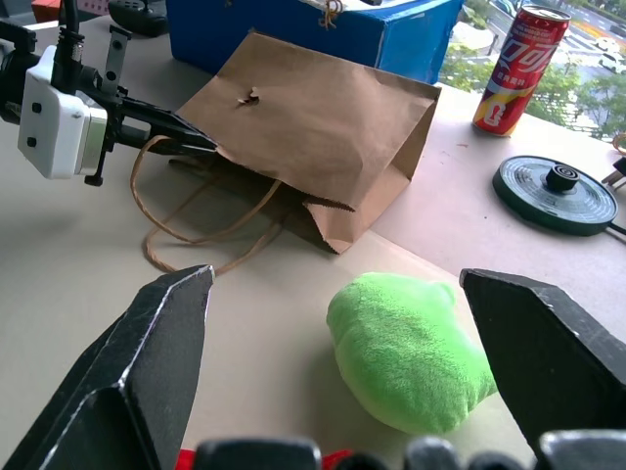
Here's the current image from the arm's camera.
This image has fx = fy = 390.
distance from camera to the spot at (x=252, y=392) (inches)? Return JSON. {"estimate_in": 8.5}
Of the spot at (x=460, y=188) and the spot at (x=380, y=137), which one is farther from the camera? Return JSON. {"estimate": "spot at (x=460, y=188)"}
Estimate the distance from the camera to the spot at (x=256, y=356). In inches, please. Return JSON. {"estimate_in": 9.2}
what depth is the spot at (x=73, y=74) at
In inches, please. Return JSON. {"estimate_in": 8.8}
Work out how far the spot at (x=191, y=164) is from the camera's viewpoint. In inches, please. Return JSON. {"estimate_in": 14.6}
